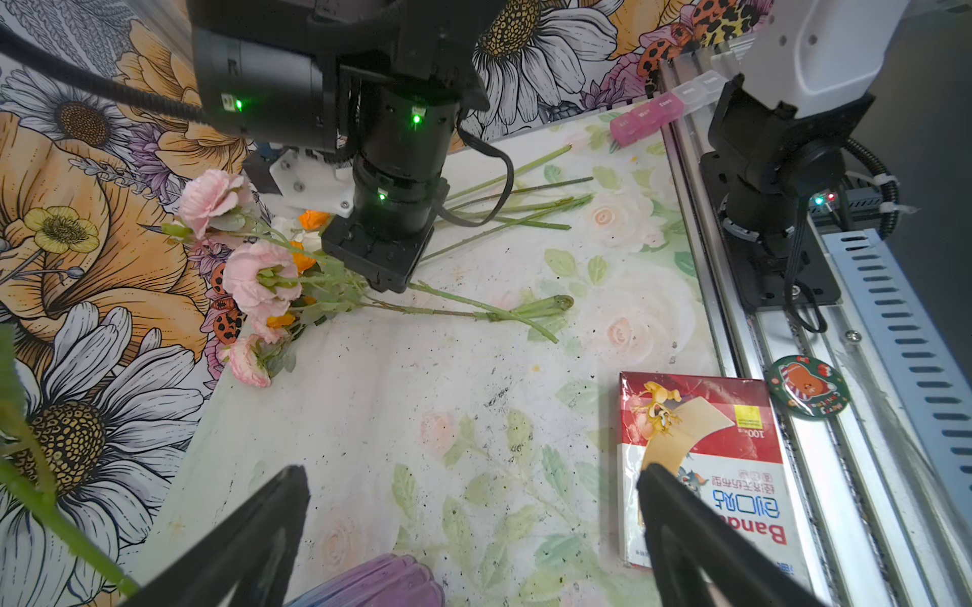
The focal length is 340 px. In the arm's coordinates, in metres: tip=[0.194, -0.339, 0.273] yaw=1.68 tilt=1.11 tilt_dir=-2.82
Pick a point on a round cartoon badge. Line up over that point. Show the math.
Round cartoon badge: at (808, 386)
Where the gripper would land: (589, 523)
Gap right in the image ~ 0.190 m
Gap up in the image ~ 0.083 m
Image right, in the arm's axes = (cos(yaw), sin(yaw)) = (cos(1.68), sin(1.68)) = (-0.109, 0.994)
Image up, in the arm's axes = (-sin(yaw), cos(yaw)) = (-0.994, -0.109)
Move = gap right * image right + gap up * image up = 0.190 * (-0.109, 0.994) + 0.083 * (-0.994, -0.109) = (-0.103, 0.180) m
Goal = tip + move = (0.194, -0.339) + (-0.103, 0.180) = (0.091, -0.159) m
Distance to move = sqrt((-0.103)**2 + 0.180**2) = 0.207 m
Already lined up (within 0.02 m)? 0.207 >= 0.02, so no
